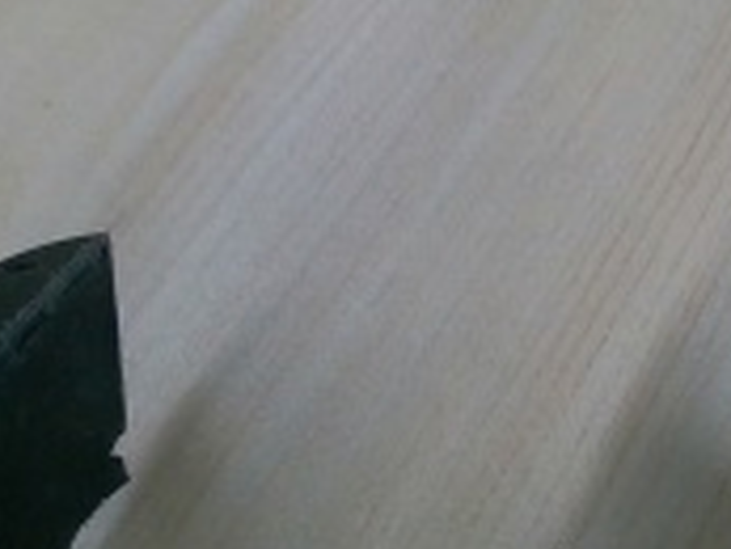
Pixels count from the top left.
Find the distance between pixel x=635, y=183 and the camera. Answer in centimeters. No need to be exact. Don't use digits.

Thirteen centimetres

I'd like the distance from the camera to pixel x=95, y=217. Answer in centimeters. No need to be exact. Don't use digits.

Thirteen centimetres

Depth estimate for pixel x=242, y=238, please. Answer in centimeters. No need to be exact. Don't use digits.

Twelve centimetres

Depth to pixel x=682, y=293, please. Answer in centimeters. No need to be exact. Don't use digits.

Twelve centimetres

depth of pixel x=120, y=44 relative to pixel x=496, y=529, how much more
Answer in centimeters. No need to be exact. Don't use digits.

Three centimetres

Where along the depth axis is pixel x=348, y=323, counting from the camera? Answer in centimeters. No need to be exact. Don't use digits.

Twelve centimetres

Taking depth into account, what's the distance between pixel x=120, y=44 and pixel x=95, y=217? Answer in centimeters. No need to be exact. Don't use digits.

Three centimetres

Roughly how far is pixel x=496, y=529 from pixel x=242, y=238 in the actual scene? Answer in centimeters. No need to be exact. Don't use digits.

Five centimetres

